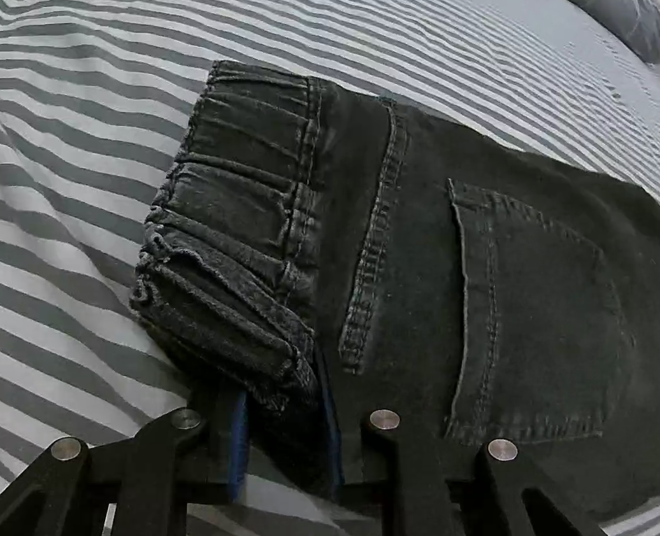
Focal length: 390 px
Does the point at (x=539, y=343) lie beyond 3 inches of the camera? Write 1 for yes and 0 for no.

1

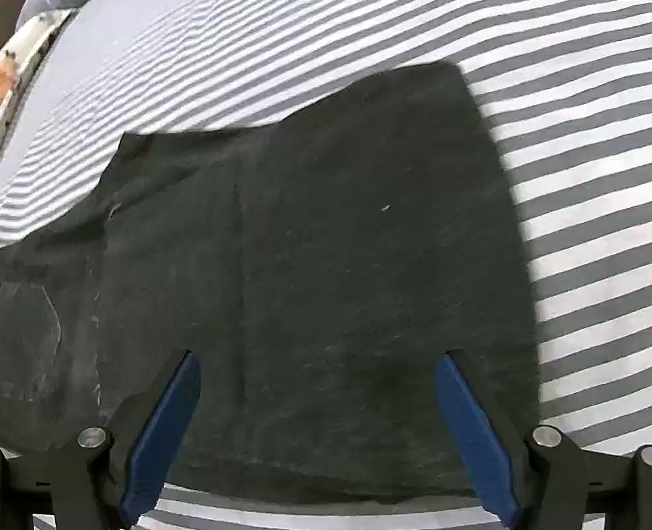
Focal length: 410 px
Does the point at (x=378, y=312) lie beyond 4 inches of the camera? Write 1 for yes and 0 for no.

1

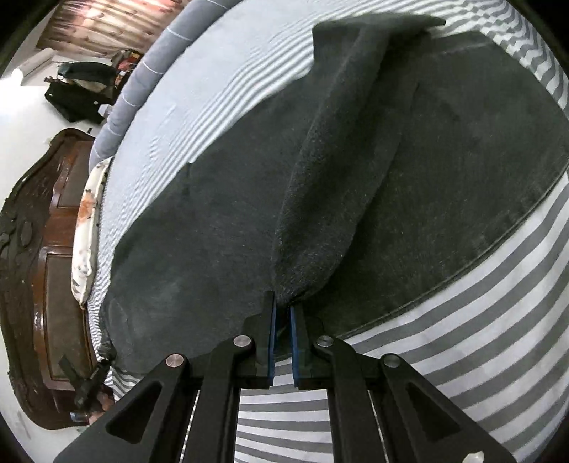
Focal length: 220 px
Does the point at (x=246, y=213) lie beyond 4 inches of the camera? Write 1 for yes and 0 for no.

1

